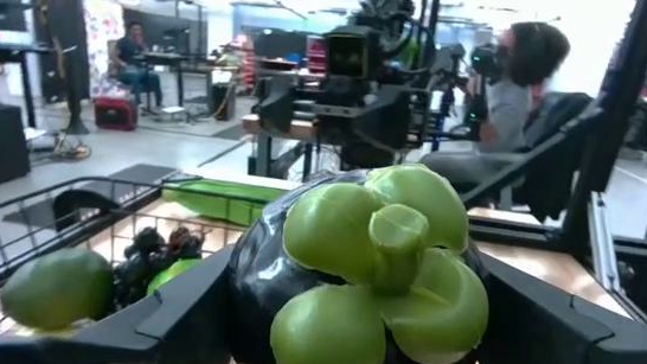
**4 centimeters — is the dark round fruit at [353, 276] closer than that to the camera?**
No.

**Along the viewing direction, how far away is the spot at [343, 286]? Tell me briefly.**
The camera is 7.6 centimeters from the spot at [343, 286].

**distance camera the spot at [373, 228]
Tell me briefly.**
Close to 7.5 centimeters.

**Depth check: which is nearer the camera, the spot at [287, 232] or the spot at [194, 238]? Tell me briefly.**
The spot at [287, 232], I think.

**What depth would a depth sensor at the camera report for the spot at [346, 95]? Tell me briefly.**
The depth is 42.2 centimeters.

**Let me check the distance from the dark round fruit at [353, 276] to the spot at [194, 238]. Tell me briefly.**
Approximately 30.9 centimeters.

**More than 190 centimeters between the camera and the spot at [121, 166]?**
Yes.

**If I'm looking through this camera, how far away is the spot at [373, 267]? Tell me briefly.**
Roughly 7.5 centimeters from the viewpoint.

